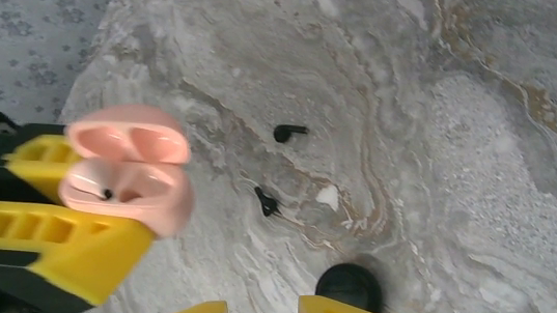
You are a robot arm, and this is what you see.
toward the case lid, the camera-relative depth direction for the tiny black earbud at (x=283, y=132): closer
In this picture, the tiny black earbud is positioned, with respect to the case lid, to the right.
